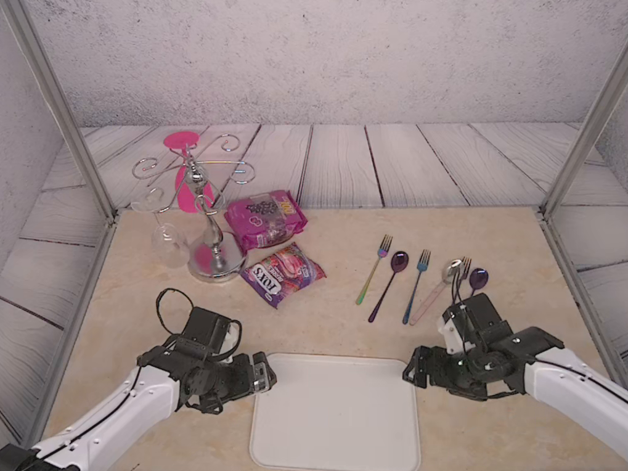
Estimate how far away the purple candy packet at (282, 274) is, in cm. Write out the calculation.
Actual size ≈ 14.3 cm
Opposite edges: (255, 291), (308, 258)
Size in pixels = √((308 - 255)² + (291 - 258)²) = 62 px
Focal length ≈ 470 px
Depth = focal length · actual size / size in pixels = 470 · 14.3 / 62 = 108.4 cm
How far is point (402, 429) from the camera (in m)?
0.857
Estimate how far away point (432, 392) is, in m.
0.914
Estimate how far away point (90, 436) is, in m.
0.477
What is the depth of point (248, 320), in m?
1.028
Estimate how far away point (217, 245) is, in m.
1.084
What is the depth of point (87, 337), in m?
1.006
